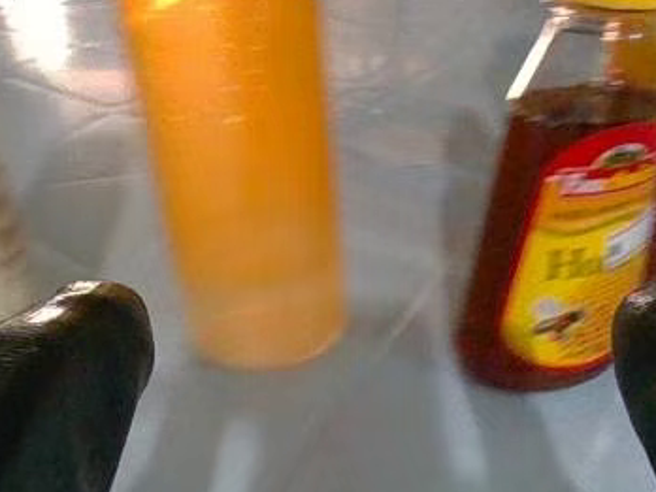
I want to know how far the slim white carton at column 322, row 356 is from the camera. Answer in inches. no slim white carton in view
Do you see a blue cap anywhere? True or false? false
camera to the spot at column 125, row 306 distance pls
Answer in inches. approximately 3.8 in
Measure the spot at column 404, row 430 to the spot at column 536, row 247, straight line. Answer in inches. approximately 2.5 in
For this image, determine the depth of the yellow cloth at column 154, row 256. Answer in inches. yellow cloth not found
Could you estimate how far the squeeze bottle at column 219, row 93 is from the camera in inches? approximately 7.5 in
